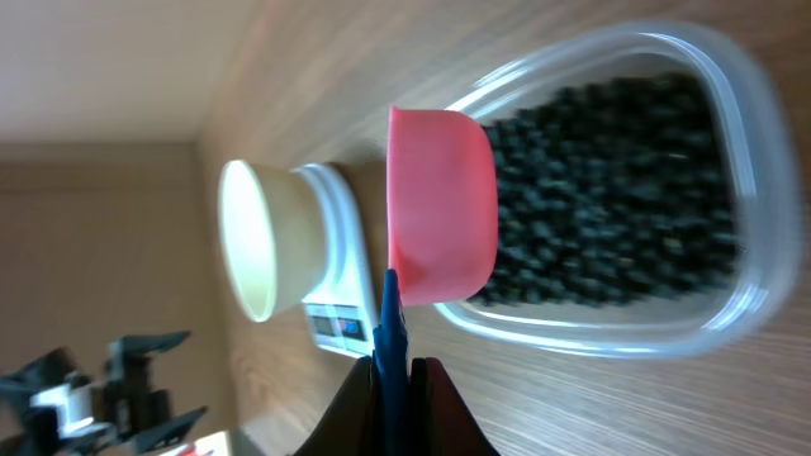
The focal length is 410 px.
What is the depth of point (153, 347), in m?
0.506
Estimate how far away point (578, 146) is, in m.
0.182
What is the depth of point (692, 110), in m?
0.154
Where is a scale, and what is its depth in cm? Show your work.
Location: (338, 304)
Edges: (316, 164), (347, 355)
Apparent span = √((347 − 316)² + (355 − 164)²) = 193 px
Physical span ≈ 21.5 cm
Distance from the camera = focal length × physical span ÷ apparent span = 410 × 21.5 ÷ 193 = 45.7 cm
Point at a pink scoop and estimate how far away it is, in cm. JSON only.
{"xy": [440, 170], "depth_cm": 13.1}
